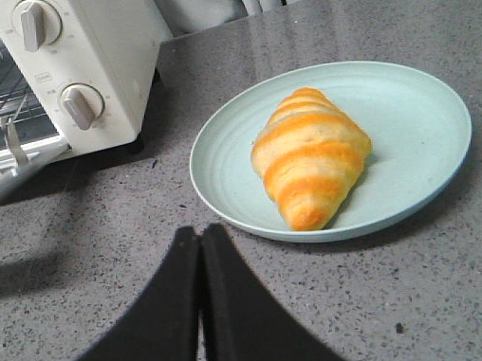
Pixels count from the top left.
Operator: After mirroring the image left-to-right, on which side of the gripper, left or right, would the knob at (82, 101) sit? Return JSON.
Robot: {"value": "right"}
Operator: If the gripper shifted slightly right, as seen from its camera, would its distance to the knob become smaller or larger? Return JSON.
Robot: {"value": "larger"}
